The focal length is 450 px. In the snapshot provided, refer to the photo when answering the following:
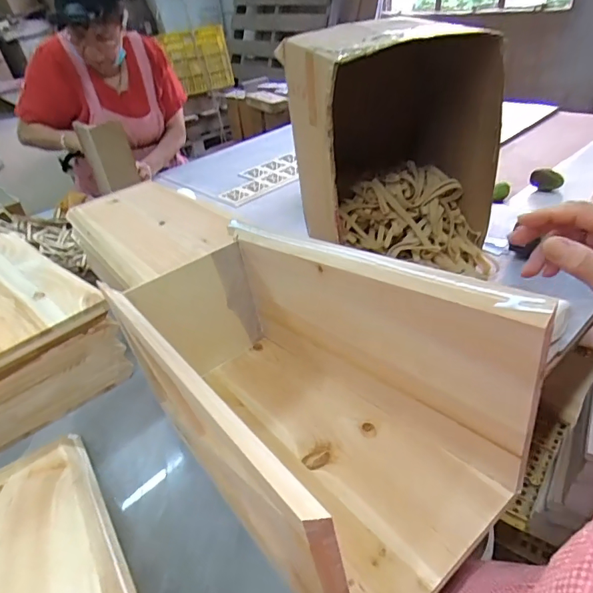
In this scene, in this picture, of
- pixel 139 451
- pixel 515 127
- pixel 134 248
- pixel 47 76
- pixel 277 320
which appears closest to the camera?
pixel 139 451

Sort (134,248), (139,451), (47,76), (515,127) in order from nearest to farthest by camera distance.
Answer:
(139,451)
(134,248)
(47,76)
(515,127)

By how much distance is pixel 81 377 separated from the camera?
2.198 ft

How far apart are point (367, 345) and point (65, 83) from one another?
128.5cm

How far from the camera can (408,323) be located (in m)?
0.463

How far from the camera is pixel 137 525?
1.789ft

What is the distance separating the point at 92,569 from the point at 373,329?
0.341 metres

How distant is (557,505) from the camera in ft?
2.352

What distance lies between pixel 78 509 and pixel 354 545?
0.270 meters

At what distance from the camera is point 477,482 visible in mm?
475

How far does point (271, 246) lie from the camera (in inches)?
22.92

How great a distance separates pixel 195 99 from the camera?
2.520 metres

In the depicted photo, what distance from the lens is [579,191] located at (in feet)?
3.585

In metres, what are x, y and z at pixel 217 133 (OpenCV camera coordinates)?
(-0.440, -0.913, 2.632)

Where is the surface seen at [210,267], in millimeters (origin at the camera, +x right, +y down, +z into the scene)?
(-116, -38, 623)

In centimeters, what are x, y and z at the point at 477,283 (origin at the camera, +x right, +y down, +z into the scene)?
(15.9, -1.0, 39.2)

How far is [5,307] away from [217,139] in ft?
7.256

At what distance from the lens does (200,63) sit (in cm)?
243.0

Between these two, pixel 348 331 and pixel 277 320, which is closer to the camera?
pixel 348 331

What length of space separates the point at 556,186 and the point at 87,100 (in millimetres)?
1263

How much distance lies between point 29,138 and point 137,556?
123.1 centimetres

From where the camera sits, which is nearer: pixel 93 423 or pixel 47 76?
pixel 93 423

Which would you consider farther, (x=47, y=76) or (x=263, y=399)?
(x=47, y=76)
